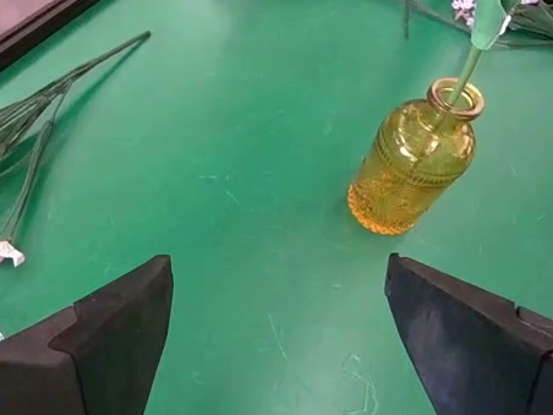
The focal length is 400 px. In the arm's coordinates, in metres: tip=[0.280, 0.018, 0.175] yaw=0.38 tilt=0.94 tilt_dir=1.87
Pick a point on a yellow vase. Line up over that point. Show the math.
Yellow vase: at (415, 163)
Going straight down, the gripper lands at: (232, 381)
Gap right in the picture ≈ 0.111 m
Gap up in the picture ≈ 0.122 m
Picture right, in the arm's axes = (cos(yaw), sin(yaw)) = (cos(0.38), sin(0.38)) = (0.929, 0.371)
Picture up, in the arm's axes = (-sin(yaw), cos(yaw)) = (-0.371, 0.929)
Move = gap right × picture right + gap up × picture up = 0.111 × (0.929, 0.371) + 0.122 × (-0.371, 0.929) = (0.058, 0.155) m
Target = tip + move = (0.280, 0.018) + (0.058, 0.155) = (0.338, 0.173) m
Distance to move = √(0.058² + 0.155²) = 0.165 m
Already lined up (within 0.02 m)? 0.165 ≥ 0.02, so no
